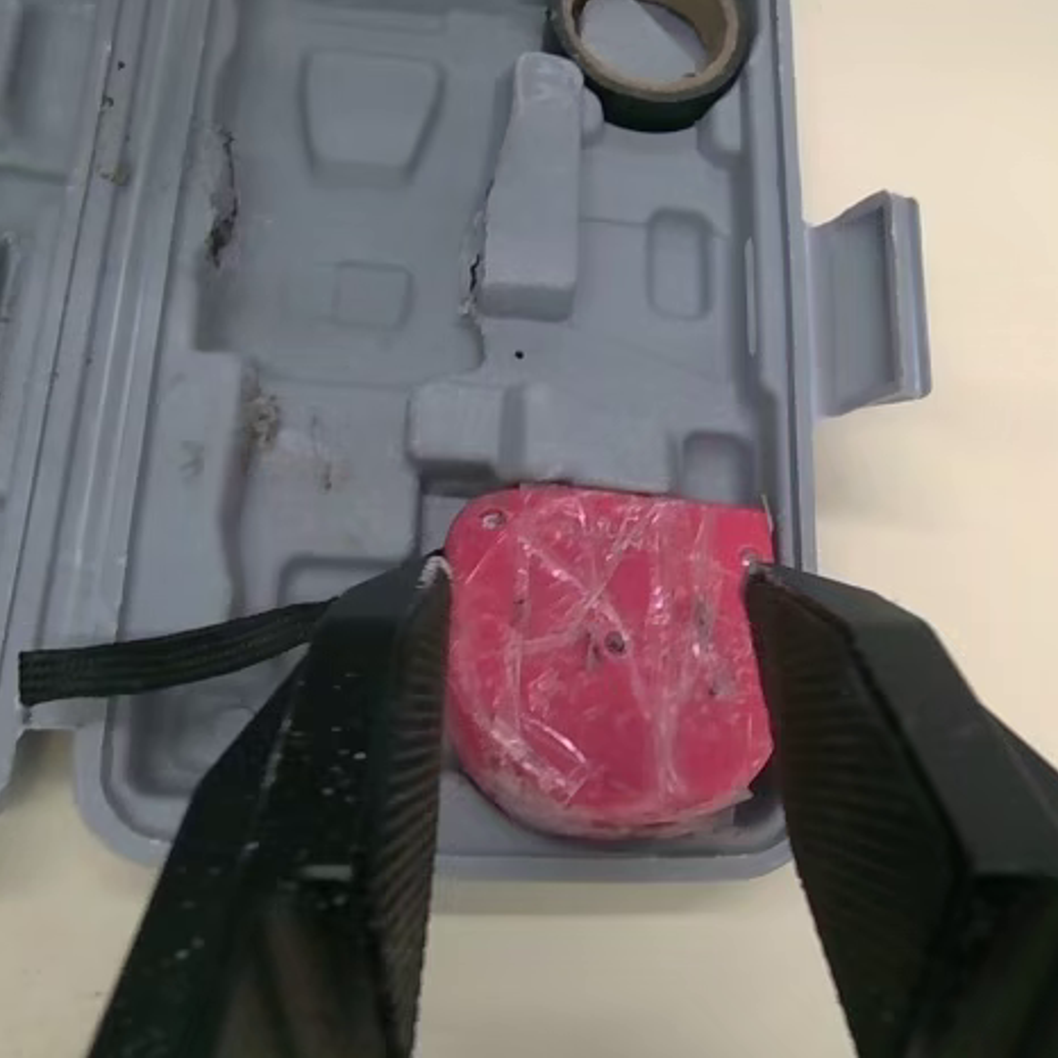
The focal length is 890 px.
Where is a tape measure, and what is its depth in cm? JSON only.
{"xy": [600, 682], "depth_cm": 14.4}
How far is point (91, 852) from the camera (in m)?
0.14
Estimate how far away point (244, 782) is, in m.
0.07
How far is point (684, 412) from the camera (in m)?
0.17
